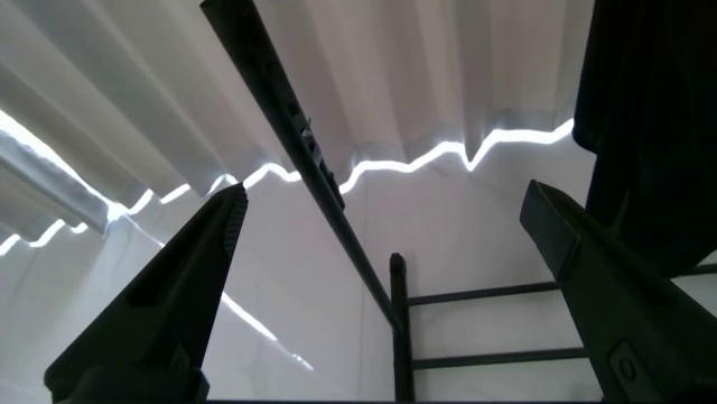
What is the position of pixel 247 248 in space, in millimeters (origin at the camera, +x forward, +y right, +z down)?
(1050, -308, 130)

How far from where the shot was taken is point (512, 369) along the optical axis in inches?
27.64

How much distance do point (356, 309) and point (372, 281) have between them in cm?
27.1

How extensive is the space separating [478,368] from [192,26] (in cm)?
93.0

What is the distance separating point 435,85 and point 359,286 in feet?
1.77

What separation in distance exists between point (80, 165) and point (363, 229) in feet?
2.94

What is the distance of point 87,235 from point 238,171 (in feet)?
2.15

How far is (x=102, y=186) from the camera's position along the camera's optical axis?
1.18m

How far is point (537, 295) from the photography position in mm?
778

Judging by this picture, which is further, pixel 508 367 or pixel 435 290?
pixel 435 290

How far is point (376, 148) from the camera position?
106.1 cm

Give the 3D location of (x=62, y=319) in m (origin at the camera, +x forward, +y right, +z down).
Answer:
(1.094, -0.886, 0.351)

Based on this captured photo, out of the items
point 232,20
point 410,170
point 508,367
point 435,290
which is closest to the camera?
point 232,20

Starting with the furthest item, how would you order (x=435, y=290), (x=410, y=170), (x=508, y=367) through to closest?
(x=410, y=170) > (x=435, y=290) > (x=508, y=367)

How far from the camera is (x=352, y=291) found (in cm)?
88.5

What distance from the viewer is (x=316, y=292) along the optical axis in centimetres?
90.9

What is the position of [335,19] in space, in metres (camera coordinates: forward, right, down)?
(0.782, -0.039, -0.399)

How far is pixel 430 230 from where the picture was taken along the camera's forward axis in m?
0.94

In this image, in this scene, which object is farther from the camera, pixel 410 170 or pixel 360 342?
pixel 410 170

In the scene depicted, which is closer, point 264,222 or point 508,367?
point 508,367

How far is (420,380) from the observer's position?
731 mm

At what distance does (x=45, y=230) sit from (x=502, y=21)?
1.67m

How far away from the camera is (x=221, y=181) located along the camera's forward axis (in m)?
1.16
